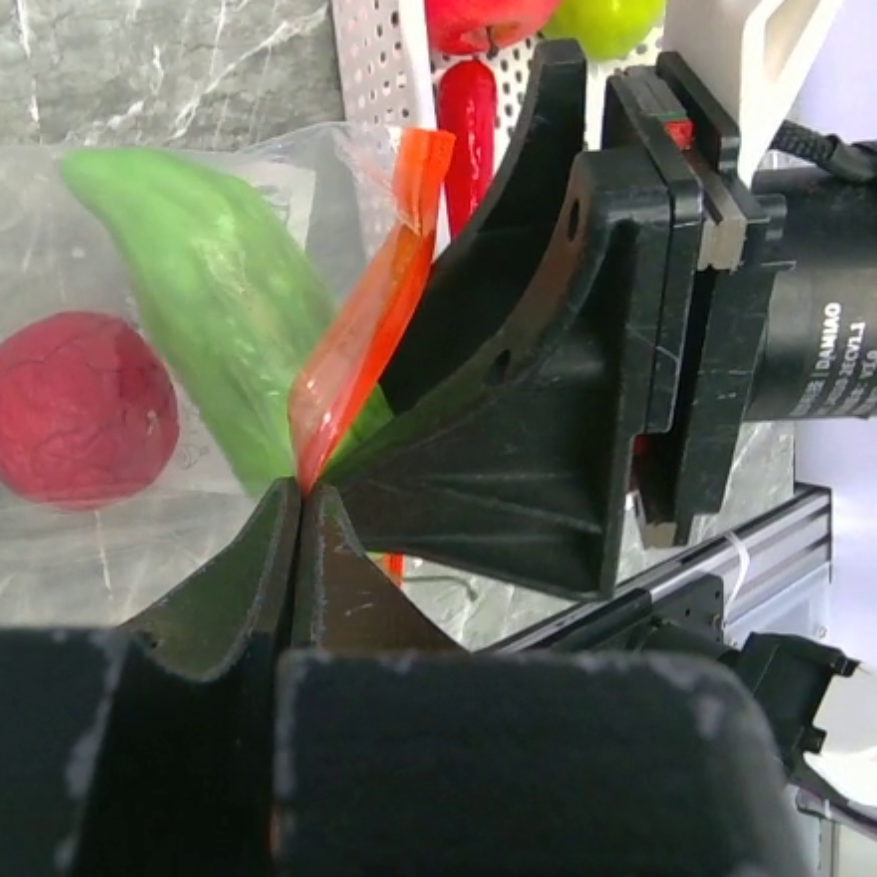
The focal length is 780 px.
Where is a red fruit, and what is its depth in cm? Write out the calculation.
Location: (74, 407)
Edge pixels: (40, 322), (112, 502)
Size in the image = sqrt((112 - 40)**2 + (502 - 322)**2) = 194 px
Physical size ~ 6.4 cm
Distance from the camera = focal length * physical size / size in the image = 780 * 6.4 / 194 = 25.7 cm
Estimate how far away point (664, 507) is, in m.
0.174
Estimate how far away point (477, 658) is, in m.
0.033
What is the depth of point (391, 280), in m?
0.165
